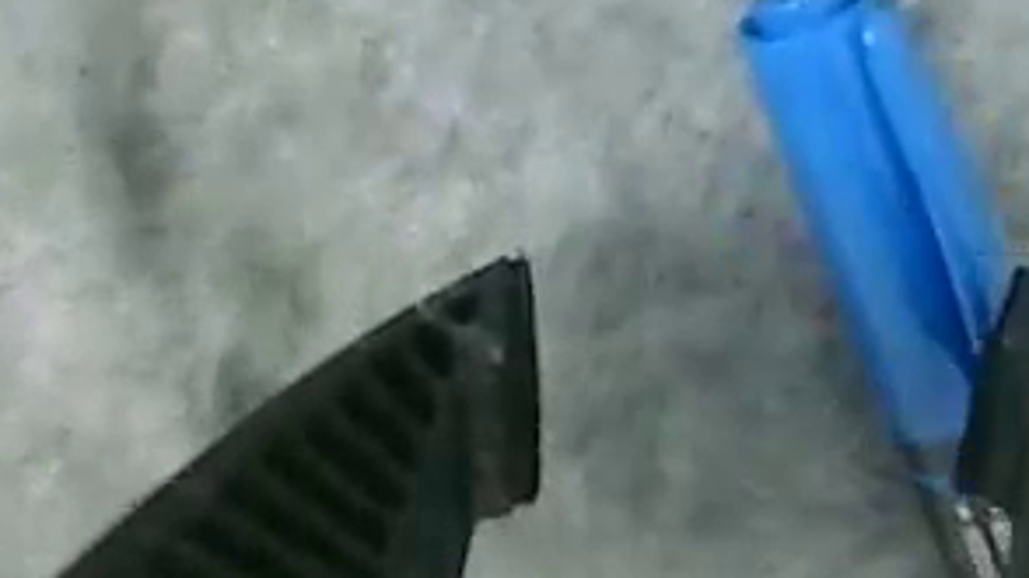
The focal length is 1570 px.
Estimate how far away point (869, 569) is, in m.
0.147
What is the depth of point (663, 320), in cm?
13.7
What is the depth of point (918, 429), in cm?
13.7
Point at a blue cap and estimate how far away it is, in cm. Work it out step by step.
Position in the image: (901, 215)
Edge pixels: (813, 230), (973, 169)
Span in pixels = √((973 - 813)² + (230 - 169)²) = 171 px
True span ≈ 1.4 cm
Distance from the camera = focal length × true span / span in pixels = 1570 × 1.4 / 171 = 12.9 cm
